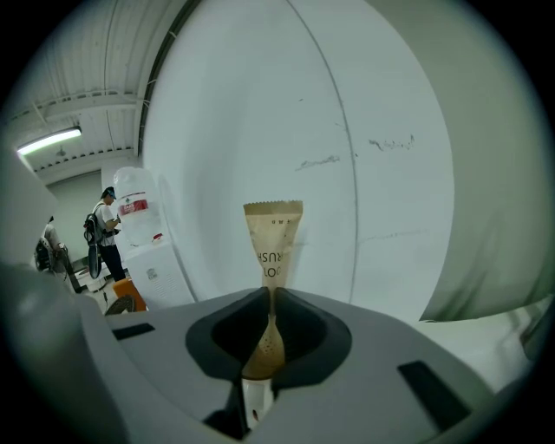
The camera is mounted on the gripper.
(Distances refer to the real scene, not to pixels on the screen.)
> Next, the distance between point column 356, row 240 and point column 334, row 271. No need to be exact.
5 cm
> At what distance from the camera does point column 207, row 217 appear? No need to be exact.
31 cm
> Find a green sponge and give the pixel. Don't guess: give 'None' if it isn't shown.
None
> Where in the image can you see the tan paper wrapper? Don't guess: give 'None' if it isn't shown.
column 273, row 247
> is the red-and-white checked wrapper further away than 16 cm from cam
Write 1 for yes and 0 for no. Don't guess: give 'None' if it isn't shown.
None
